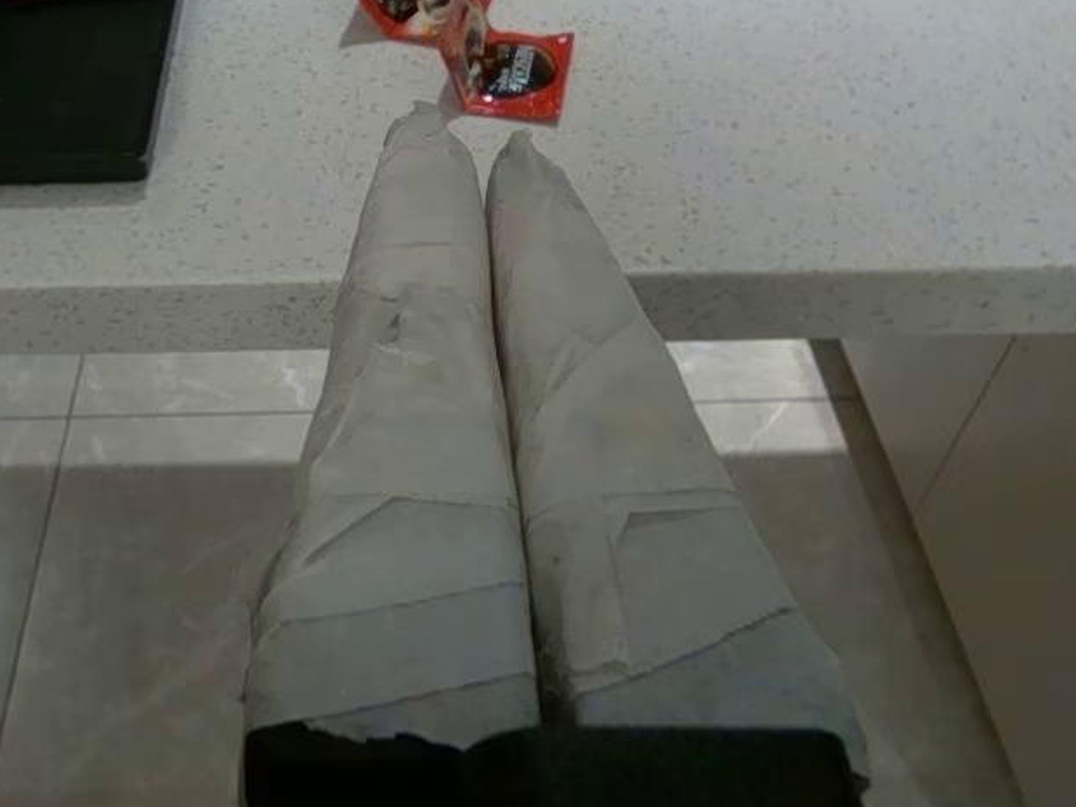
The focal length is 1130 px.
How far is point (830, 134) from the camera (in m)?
0.46
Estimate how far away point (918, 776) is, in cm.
120.8
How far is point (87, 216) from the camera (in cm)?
43.3
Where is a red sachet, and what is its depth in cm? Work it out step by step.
Position in the image: (507, 66)
Opposite edges: (441, 51), (567, 73)
Apparent size = √((567 - 441)² + (73 - 51)²) = 128 px
Physical size ≈ 5.7 cm
Depth = focal length · physical size / apparent size = 1130 · 5.7 / 128 = 50.3 cm
